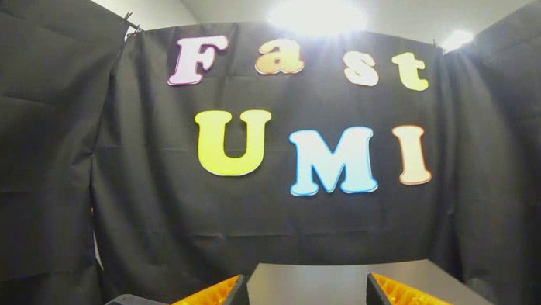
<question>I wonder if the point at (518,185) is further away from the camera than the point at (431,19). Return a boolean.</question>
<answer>False</answer>
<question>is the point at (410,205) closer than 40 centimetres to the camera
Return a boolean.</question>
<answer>False</answer>
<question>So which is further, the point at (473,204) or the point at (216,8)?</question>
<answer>The point at (216,8).</answer>
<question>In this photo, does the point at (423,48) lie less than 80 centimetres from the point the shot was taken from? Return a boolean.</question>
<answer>False</answer>
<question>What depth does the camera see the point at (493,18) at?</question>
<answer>About 158.0 centimetres.</answer>
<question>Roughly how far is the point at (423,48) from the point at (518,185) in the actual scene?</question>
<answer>About 99.8 centimetres.</answer>
